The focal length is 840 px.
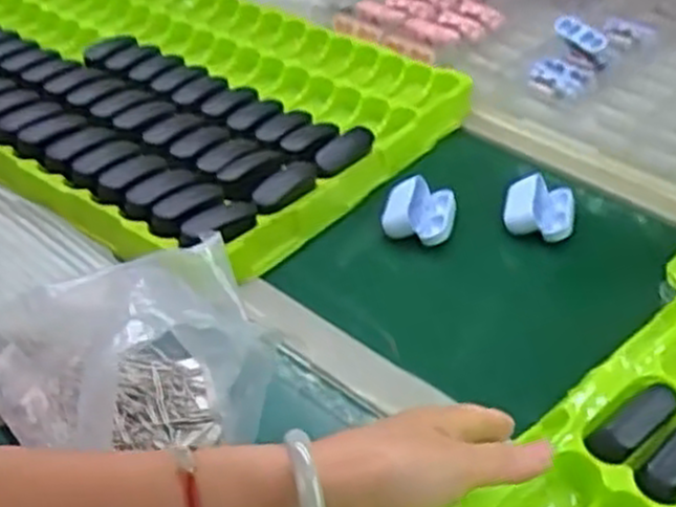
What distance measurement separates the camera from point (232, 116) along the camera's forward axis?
749mm

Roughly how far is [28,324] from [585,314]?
41.6 centimetres

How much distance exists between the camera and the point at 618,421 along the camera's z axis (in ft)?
1.50

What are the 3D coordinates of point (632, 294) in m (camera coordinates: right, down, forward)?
(0.227, 0.033, 0.669)

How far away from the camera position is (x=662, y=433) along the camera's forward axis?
1.512 feet

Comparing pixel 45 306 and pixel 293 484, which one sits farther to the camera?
pixel 45 306

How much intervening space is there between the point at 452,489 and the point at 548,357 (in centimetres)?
33.5

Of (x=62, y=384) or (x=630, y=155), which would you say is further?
(x=630, y=155)

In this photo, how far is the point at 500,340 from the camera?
677mm

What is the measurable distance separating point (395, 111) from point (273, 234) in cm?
22.3

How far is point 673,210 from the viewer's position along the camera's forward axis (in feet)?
2.52

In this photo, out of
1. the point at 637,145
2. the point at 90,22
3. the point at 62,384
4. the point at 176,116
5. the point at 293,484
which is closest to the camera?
the point at 293,484

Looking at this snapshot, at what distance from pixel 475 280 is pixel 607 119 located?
27.0 cm

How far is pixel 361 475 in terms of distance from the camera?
35.3 cm

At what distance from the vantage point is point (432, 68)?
33.73 inches

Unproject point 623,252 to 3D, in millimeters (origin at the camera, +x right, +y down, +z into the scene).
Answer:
(222, 0, 679)

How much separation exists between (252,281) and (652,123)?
17.55 inches

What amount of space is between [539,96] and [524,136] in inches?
2.58

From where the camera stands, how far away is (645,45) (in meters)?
0.99

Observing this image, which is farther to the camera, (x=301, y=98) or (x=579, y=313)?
(x=301, y=98)

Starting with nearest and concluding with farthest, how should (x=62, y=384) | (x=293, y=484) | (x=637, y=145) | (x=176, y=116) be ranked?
(x=293, y=484) < (x=62, y=384) < (x=176, y=116) < (x=637, y=145)

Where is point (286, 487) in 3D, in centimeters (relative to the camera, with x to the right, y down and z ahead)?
(-2.1, 9.8, 34.6)

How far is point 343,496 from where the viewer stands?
1.161 ft
